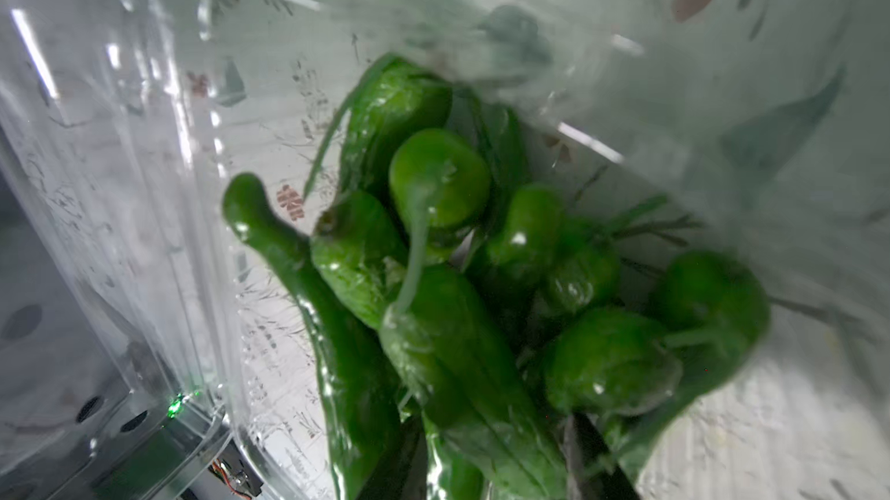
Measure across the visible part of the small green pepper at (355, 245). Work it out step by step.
True size ≈ 2.4 cm
Edges: (328, 208), (391, 294)
Apparent size = √((391 - 328)² + (294 - 208)²) = 107 px
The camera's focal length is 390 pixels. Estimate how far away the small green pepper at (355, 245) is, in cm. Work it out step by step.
Distance from the camera = focal length · true size / apparent size = 390 · 2.4 / 107 = 8.7 cm
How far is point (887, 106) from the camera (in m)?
0.068
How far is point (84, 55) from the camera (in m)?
0.228
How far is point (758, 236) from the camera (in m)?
0.085
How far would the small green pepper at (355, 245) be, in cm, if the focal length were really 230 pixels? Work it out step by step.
Distance from the camera = focal length · true size / apparent size = 230 · 2.4 / 107 = 5.2 cm
